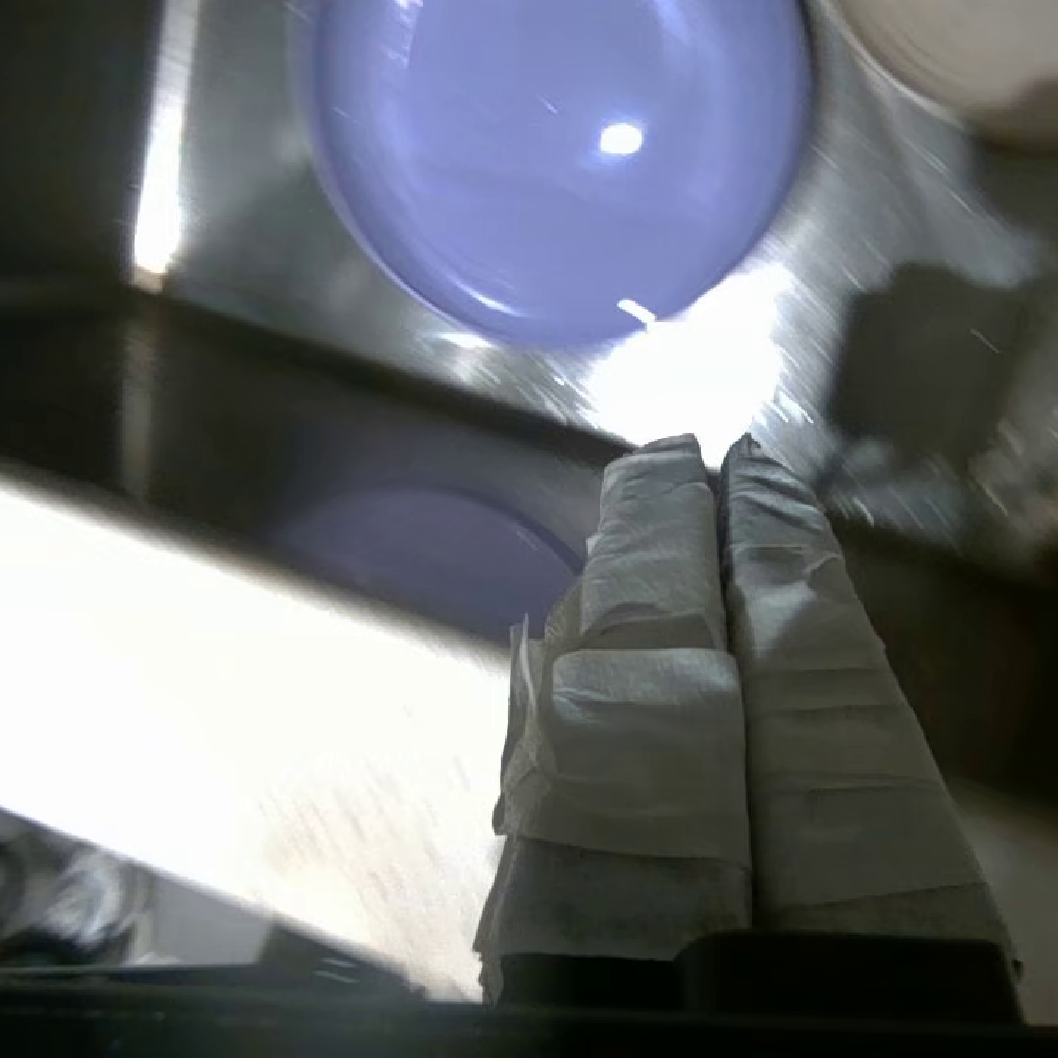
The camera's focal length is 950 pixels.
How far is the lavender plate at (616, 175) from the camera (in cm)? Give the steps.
Real span: about 18.8 cm
Opposite edges: (324, 175), (794, 175)
Span in the image = 794 - 324 = 470 px
Depth = focal length * real span / span in the image = 950 * 18.8 / 470 = 38.0 cm
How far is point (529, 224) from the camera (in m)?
0.388
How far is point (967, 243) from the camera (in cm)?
38.9
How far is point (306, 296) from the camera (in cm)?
44.1
